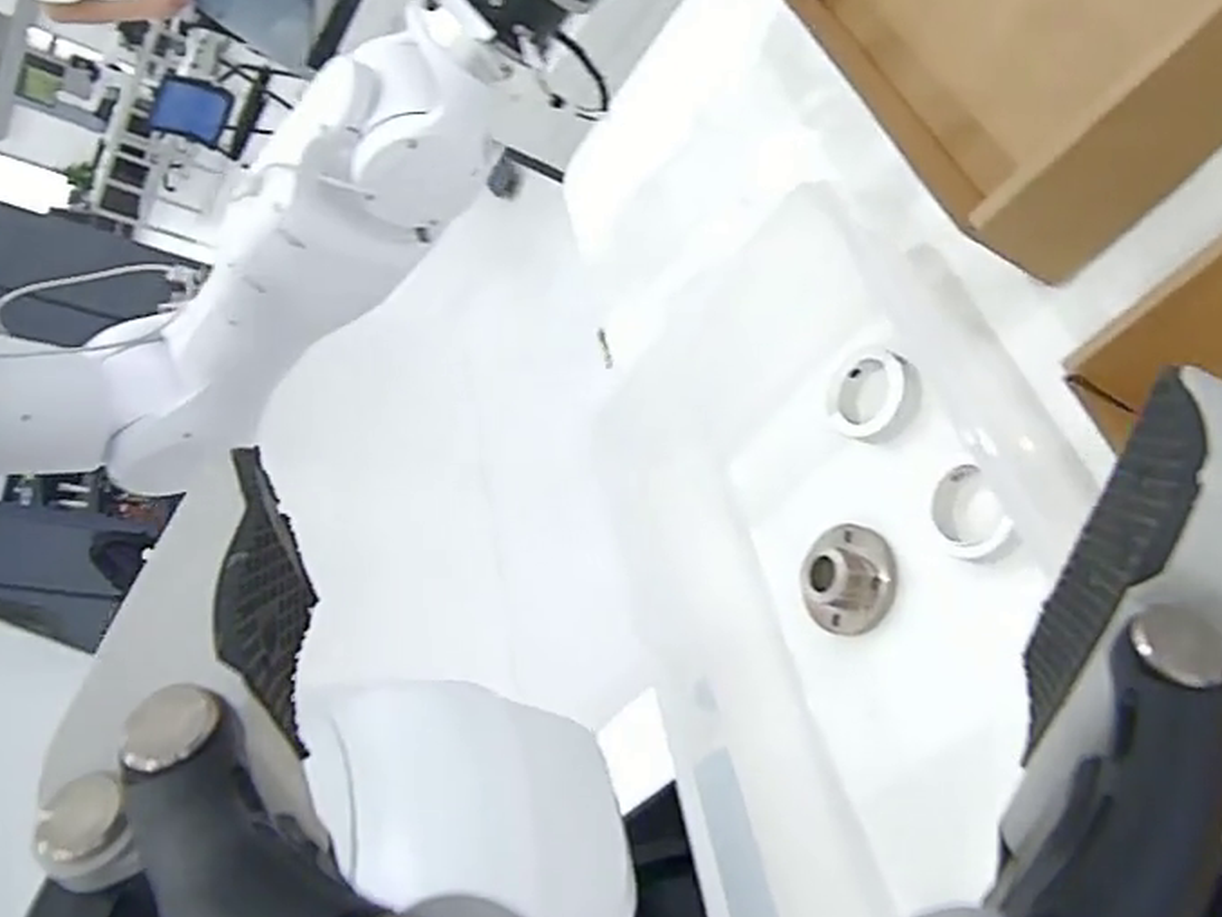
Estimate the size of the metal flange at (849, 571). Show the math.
Actual span: about 5.5 cm
Edges: (849, 525), (849, 635)
Span in the image = 635 - 525 = 110 px
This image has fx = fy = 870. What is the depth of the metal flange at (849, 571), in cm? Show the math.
Depth = focal length * actual span / span in the image = 870 * 5.5 / 110 = 43.5 cm
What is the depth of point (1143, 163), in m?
0.352
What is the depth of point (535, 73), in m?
0.485
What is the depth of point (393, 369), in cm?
303.1
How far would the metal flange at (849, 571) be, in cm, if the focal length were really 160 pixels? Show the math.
Depth = focal length * actual span / span in the image = 160 * 5.5 / 110 = 8.0 cm
